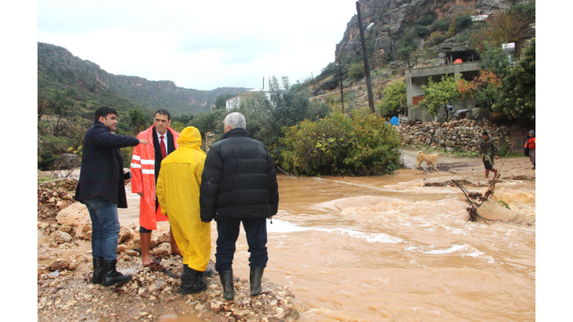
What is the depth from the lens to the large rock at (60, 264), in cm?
359.8
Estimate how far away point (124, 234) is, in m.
4.67
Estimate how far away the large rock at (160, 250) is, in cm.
418.4
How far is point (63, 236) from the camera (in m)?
5.04
